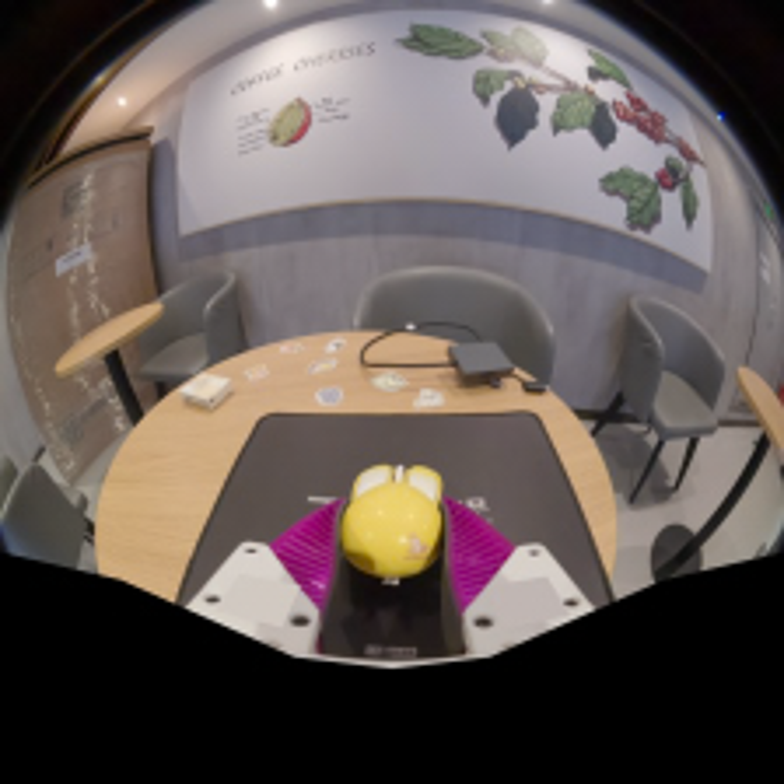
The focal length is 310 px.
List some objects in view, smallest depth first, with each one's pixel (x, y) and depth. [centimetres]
1. black mat: [505, 460]; 25.7 cm
2. small white box: [204, 390]; 33.8 cm
3. sticker: [428, 397]; 34.9 cm
4. sticker: [327, 397]; 35.3 cm
5. sticker: [390, 383]; 37.4 cm
6. sticker: [257, 372]; 40.5 cm
7. gray chair: [491, 306]; 102.5 cm
8. gray chair: [201, 323]; 153.6 cm

